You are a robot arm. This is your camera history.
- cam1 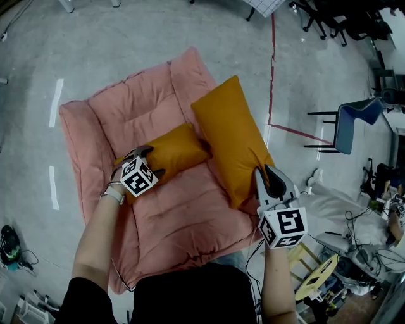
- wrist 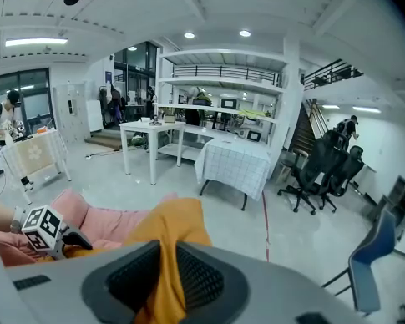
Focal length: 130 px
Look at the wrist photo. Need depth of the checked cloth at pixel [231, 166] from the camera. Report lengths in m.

1.26 m

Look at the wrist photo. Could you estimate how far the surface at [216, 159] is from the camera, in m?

1.28 m

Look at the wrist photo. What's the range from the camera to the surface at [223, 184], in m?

1.85 m

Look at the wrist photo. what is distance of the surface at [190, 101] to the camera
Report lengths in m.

2.25 m

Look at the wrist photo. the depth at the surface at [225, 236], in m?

1.06 m

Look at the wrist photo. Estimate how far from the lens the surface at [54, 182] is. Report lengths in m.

1.02 m

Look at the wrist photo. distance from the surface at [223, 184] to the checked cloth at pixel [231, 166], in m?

0.66 m

